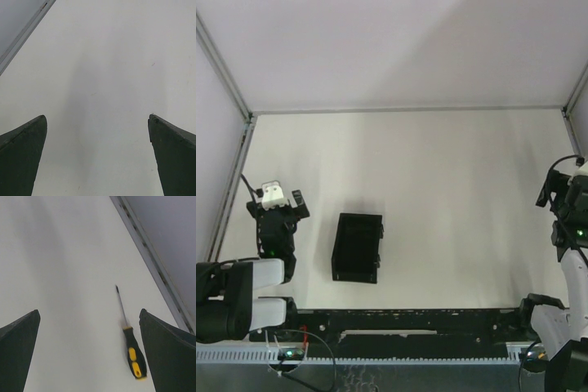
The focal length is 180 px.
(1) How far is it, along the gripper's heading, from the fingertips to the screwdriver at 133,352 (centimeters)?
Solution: Roughly 2.1 centimeters
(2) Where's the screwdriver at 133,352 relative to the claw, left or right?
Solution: Right
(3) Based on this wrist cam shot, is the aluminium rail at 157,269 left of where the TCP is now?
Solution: No
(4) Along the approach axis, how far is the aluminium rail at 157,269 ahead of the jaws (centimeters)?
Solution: Roughly 19.6 centimeters
